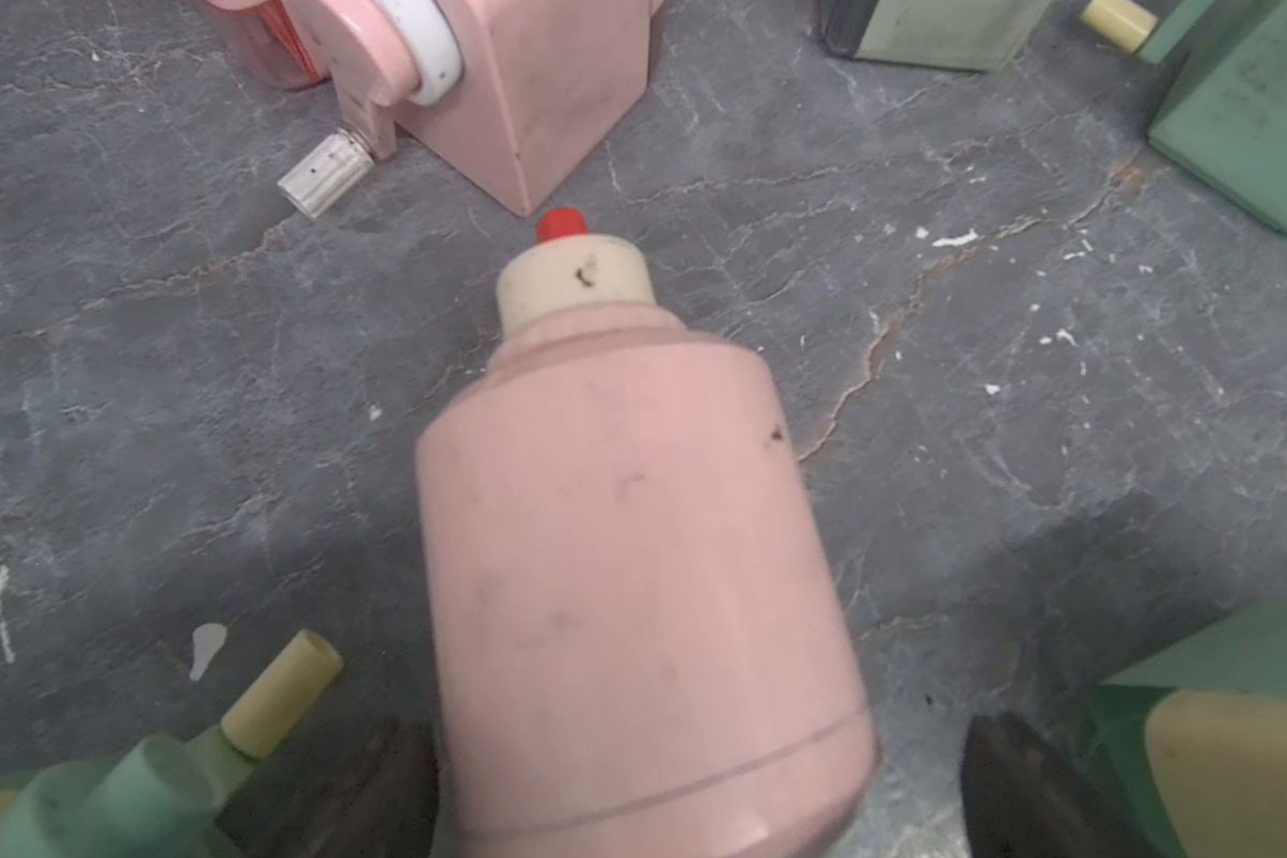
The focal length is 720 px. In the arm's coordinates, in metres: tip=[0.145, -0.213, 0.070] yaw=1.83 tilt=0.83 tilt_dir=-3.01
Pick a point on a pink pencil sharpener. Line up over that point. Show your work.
Pink pencil sharpener: at (630, 635)
Going straight down, the gripper lands at: (696, 743)
Gap right in the picture ≈ -0.010 m
Gap up in the picture ≈ 0.013 m
Picture right, in the arm's axes = (cos(yaw), sin(yaw)) = (cos(1.83), sin(1.83)) = (-0.256, 0.967)
Picture up, in the arm's axes = (-sin(yaw), cos(yaw)) = (-0.967, -0.256)
Move = gap right × picture right + gap up × picture up = -0.010 × (-0.256, 0.967) + 0.013 × (-0.967, -0.256) = (-0.010, -0.013) m
New position = tip + move = (0.145, -0.213) + (-0.010, -0.013) = (0.135, -0.226) m
Distance to move = √((-0.010)² + (-0.013)²) = 0.016 m
Lined up to begin with (within 0.02 m)? 0.016 < 0.02, so yes
